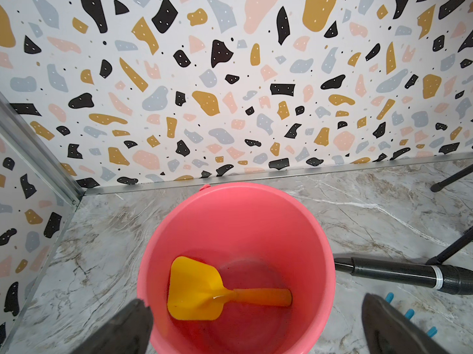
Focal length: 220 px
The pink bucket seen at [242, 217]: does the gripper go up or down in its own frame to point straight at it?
down

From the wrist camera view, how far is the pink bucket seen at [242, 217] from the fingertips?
0.248 m

